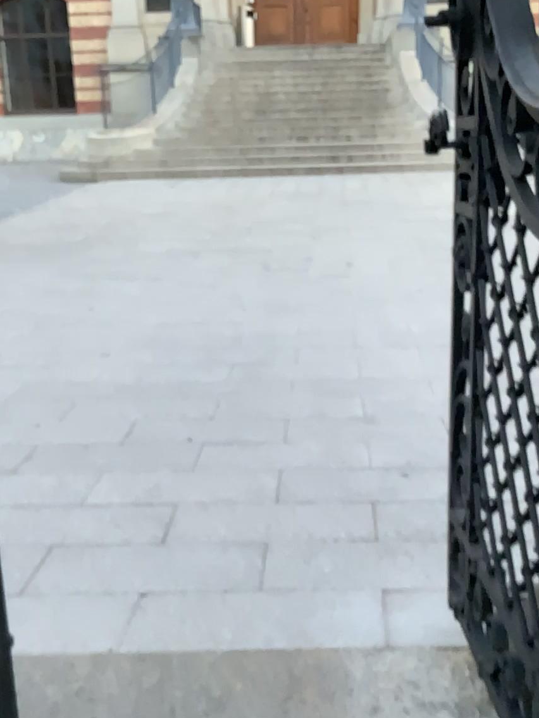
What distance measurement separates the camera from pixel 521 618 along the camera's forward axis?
5.00 ft

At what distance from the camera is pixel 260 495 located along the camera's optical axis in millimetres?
3097

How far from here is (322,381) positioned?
4320 mm

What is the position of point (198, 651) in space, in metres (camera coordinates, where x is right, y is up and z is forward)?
(-0.15, -0.63, 2.17)

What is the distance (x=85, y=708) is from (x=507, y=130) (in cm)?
131

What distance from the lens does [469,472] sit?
79.1 inches

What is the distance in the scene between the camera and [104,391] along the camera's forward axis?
14.1 ft

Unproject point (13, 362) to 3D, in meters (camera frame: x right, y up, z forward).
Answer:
(-1.19, -0.02, 4.79)

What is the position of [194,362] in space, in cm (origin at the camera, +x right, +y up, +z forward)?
(-34, -2, 469)

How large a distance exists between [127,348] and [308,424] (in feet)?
4.89

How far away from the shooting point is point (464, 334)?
199cm

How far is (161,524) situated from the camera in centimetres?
290

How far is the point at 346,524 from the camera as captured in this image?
2857mm

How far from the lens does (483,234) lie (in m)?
1.83
